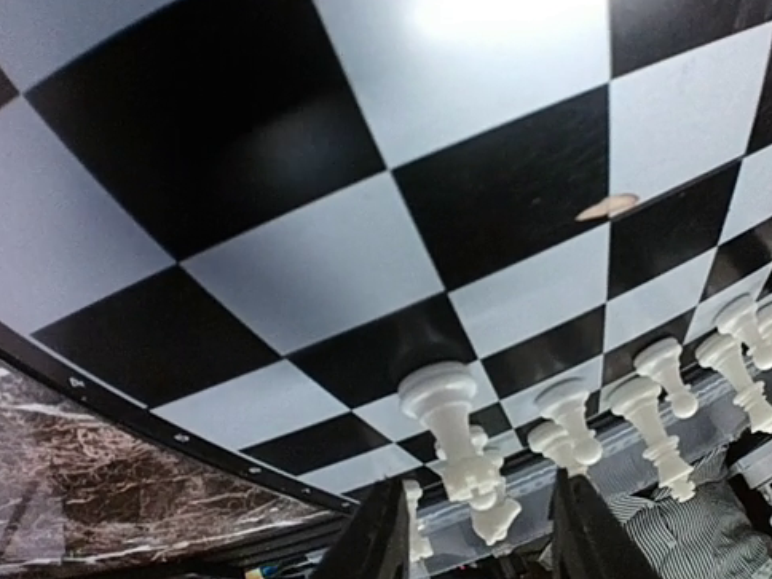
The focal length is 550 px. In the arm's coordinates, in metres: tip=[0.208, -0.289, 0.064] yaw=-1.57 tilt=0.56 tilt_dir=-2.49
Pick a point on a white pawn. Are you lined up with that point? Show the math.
White pawn: at (657, 361)
Where the gripper would land: (434, 386)
Offset right in the picture: about 0.067 m
Offset up in the picture: about -0.041 m, after correcting for the viewing angle (in raw pixels, the point is above the landing spot)
Picture right, in the arm's axes = (cos(yaw), sin(yaw)) = (cos(-1.57), sin(-1.57)) = (0.001, -1.000)
Picture up, in the arm's axes = (-sin(yaw), cos(yaw)) = (1.000, 0.001)
Move = offset right * picture right + offset up * picture up = 0.067 * (0.001, -1.000) + (-0.041) * (1.000, 0.001) = (-0.041, -0.067) m
New position = tip + move = (0.208, -0.289) + (-0.041, -0.067) = (0.167, -0.356) m
Length of the move = sqrt((-0.041)^2 + (-0.067)^2) = 0.079 m
Lined up (within 0.02 m)? 0.079 >= 0.02, so no
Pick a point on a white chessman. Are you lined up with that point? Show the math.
White chessman: at (716, 353)
Where the gripper would land: (434, 386)
Offset right in the picture: about 0.099 m
Offset up in the picture: about -0.062 m, after correcting for the viewing angle (in raw pixels, the point is above the landing spot)
Picture right, in the arm's axes = (cos(yaw), sin(yaw)) = (cos(-1.57), sin(-1.57)) = (0.001, -1.000)
Picture up, in the arm's axes = (-sin(yaw), cos(yaw)) = (1.000, 0.001)
Move = offset right * picture right + offset up * picture up = 0.099 * (0.001, -1.000) + (-0.062) * (1.000, 0.001) = (-0.062, -0.099) m
New position = tip + move = (0.208, -0.289) + (-0.062, -0.099) = (0.146, -0.388) m
Length of the move = sqrt((-0.062)^2 + (-0.099)^2) = 0.117 m
Lined up (within 0.02 m)? 0.117 >= 0.02, so no
